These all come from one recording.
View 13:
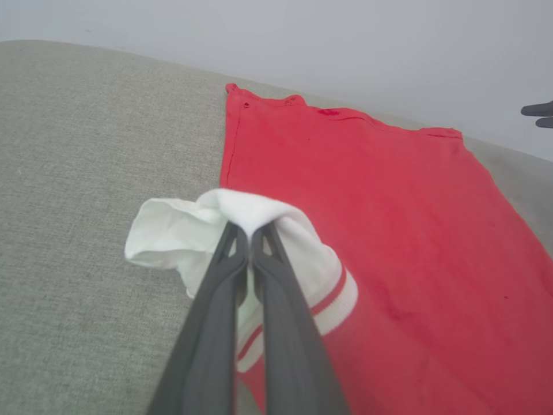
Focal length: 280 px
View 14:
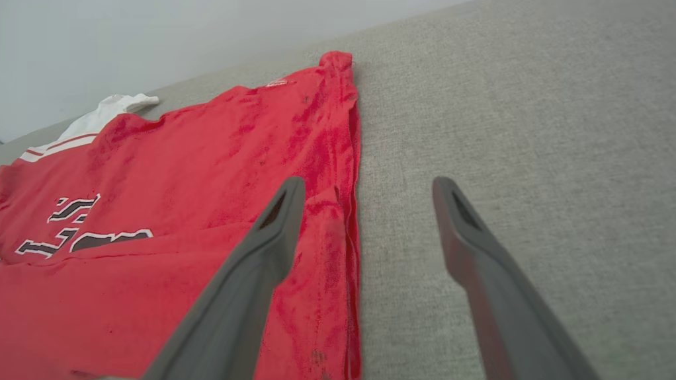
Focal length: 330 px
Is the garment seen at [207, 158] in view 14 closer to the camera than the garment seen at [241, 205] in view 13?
no

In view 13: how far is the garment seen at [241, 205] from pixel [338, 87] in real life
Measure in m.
0.588

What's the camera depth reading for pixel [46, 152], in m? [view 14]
0.374

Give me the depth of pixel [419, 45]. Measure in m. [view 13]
0.536

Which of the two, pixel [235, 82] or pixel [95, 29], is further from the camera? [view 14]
pixel [95, 29]

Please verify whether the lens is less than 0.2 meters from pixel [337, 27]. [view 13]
no

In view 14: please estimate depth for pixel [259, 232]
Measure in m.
0.085

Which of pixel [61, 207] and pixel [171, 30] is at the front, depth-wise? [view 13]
pixel [61, 207]

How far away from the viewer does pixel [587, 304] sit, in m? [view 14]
0.125

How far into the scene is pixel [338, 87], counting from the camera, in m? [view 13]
0.603

